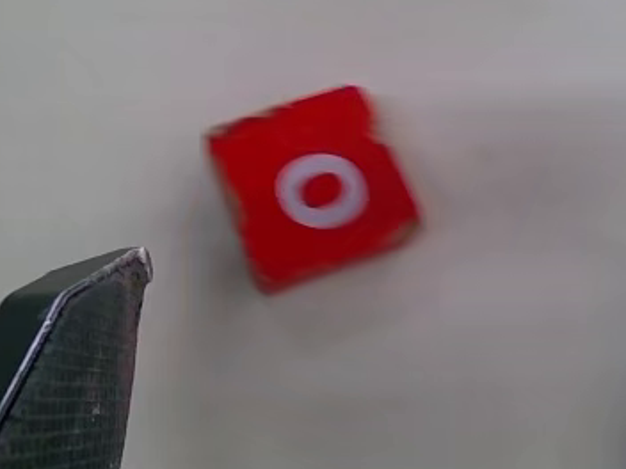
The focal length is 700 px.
Is distance camera to point x=317, y=295 smaller than 30 centimetres? (Y/N) Answer: Y
Need depth of point x=340, y=313 from the camera. In centimetres, please. A rough figure will do. Answer: 13 centimetres
How long would a straight line from point x=619, y=464 to point x=340, y=313 be in centimetres? A rough figure will do. Answer: 5 centimetres
Tell me how far into the scene point x=317, y=112 sits, measured from the camera. In centimetres, please. A rough figure will do. Answer: 13 centimetres
Would you say point x=324, y=356 sits under 20 centimetres away from the camera? (Y/N) Answer: Y
What's the depth to point x=203, y=468 in centimetres? A rough figure will do. Answer: 11 centimetres
So how far away from us is point x=265, y=308 in this picture in centimetres? A rough figure will do. Answer: 13 centimetres
Depth to point x=619, y=464, please. In centimetres, please. A rough figure will do. Answer: 11 centimetres
